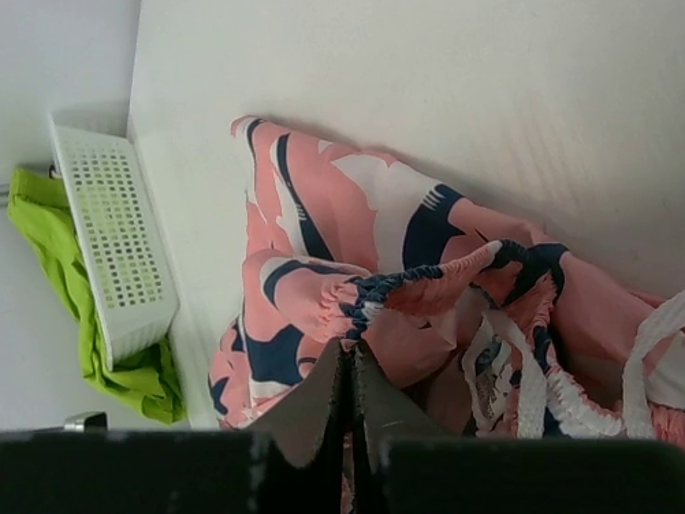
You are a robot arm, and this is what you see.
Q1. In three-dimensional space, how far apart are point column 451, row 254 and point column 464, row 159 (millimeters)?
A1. 37

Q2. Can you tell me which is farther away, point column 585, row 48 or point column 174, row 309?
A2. point column 174, row 309

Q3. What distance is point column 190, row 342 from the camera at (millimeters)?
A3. 696

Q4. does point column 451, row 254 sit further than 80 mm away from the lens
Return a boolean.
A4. True

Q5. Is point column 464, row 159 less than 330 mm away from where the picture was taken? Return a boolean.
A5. True

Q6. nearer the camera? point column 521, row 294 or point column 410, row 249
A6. point column 521, row 294

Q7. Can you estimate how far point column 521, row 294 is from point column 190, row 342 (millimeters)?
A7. 600

